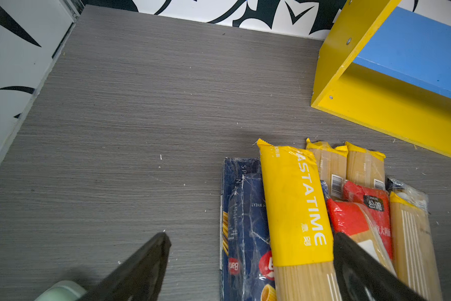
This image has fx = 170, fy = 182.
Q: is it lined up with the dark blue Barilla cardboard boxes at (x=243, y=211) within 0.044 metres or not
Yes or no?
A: no
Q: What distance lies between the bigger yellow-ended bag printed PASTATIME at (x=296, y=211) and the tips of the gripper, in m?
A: Something like 0.134 metres.
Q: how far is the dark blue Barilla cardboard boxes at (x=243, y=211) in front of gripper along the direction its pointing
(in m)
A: About 0.097 metres, forward only.
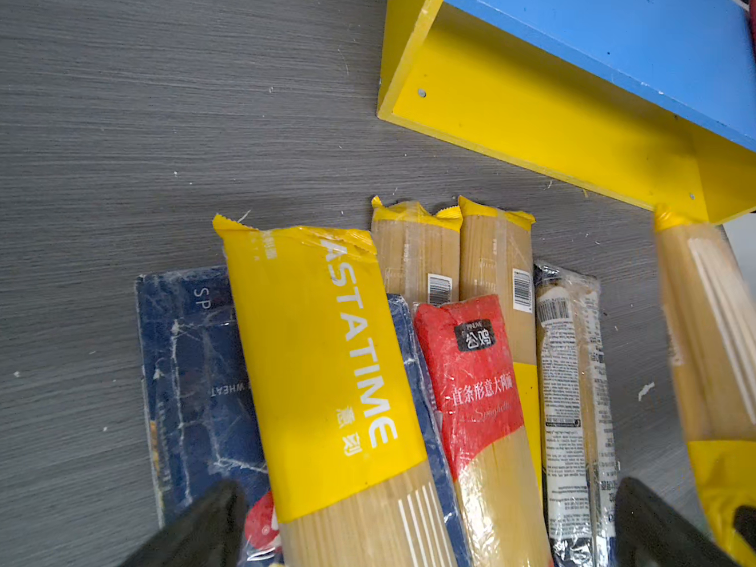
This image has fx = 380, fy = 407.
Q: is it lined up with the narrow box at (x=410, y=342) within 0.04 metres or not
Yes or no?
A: no
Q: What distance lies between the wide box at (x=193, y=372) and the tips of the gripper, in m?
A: Something like 0.150 metres.
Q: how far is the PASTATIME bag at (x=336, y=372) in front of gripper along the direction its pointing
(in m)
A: About 0.101 metres, forward only.
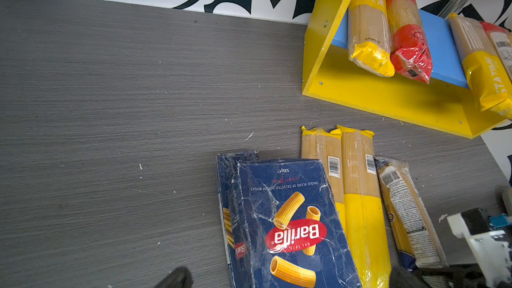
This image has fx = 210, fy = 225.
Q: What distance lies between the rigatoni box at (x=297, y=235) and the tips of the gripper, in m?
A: Something like 0.181 metres.
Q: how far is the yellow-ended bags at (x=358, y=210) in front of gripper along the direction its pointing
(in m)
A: About 0.242 metres, forward only.
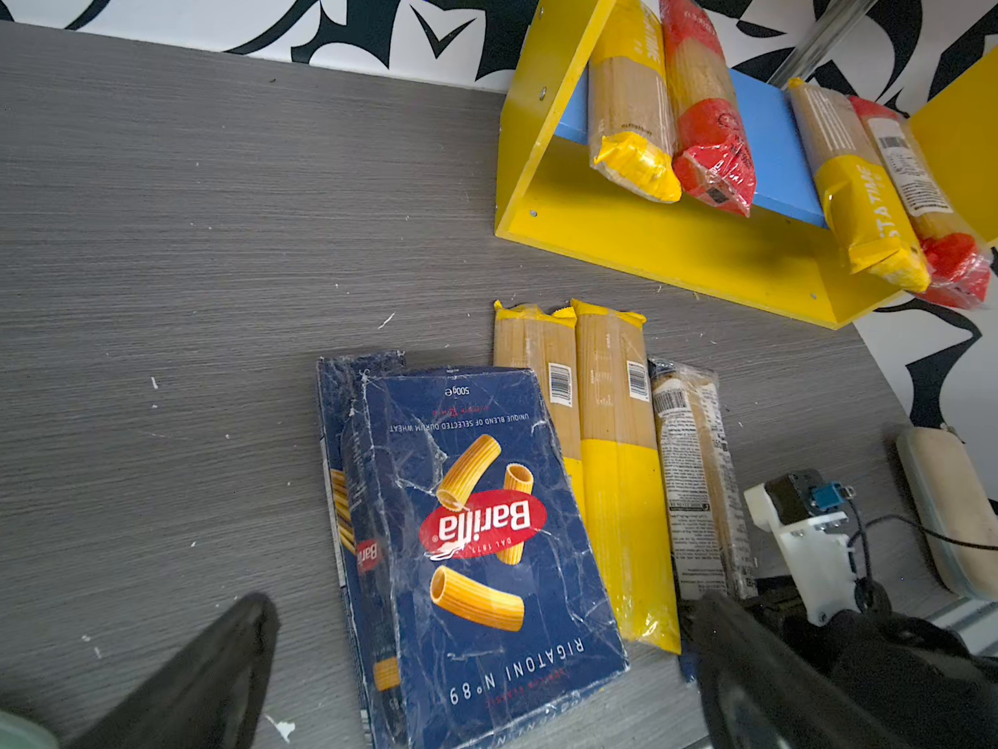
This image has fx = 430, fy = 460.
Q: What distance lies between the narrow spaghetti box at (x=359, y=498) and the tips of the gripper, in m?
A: Something like 0.188 metres.
